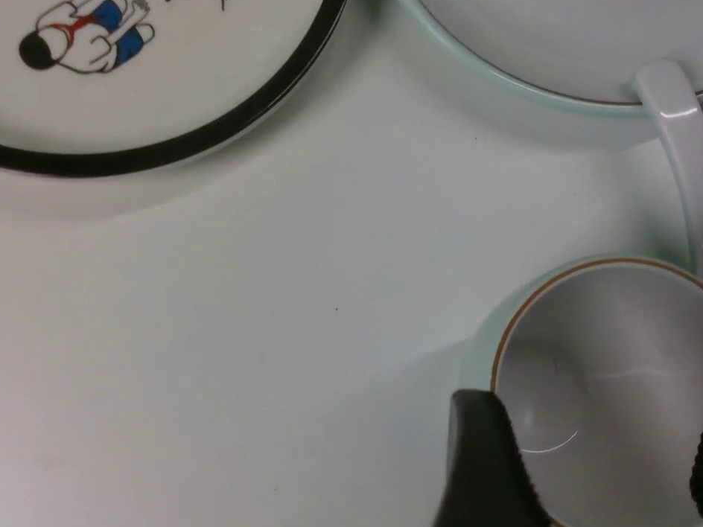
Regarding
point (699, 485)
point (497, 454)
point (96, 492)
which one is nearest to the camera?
point (497, 454)

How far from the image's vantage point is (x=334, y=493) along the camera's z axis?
0.731 ft

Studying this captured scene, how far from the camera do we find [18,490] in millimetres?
215

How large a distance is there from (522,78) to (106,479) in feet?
0.639

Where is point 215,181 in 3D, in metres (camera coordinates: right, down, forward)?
(-0.048, -0.029, 0.237)

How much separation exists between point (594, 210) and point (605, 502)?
3.98 inches

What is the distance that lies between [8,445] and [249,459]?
78 millimetres

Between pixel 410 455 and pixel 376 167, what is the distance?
10.1 centimetres

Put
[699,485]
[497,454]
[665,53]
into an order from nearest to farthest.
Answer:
1. [497,454]
2. [699,485]
3. [665,53]

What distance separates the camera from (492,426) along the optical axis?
101 mm

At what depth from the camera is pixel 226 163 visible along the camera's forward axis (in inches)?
9.38

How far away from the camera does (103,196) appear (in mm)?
233

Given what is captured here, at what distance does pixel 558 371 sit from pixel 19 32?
21.8 cm

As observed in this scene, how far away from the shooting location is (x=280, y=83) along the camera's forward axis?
222 millimetres

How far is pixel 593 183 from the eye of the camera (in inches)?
9.79

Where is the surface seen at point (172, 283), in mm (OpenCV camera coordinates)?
(-61, 7, 230)

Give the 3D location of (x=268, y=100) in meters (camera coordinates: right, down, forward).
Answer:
(-0.027, -0.053, 0.221)

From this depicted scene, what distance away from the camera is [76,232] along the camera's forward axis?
23.0 centimetres

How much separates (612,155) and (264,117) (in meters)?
0.129

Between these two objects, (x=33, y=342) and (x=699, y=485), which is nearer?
(x=699, y=485)

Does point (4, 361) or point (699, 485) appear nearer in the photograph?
point (699, 485)

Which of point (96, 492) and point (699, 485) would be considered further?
point (96, 492)

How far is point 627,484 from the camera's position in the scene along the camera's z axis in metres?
0.219
